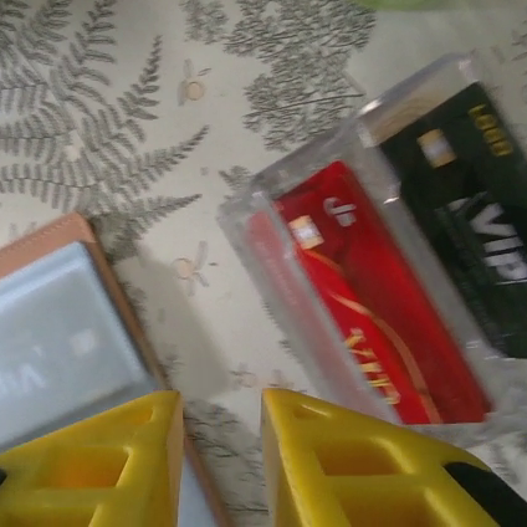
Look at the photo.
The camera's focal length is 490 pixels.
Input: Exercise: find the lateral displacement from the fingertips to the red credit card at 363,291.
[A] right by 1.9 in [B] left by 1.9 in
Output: A
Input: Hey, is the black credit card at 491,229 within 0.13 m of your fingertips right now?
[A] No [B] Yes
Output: B
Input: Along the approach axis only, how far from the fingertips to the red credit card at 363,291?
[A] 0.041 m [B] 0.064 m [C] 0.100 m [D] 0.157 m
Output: B
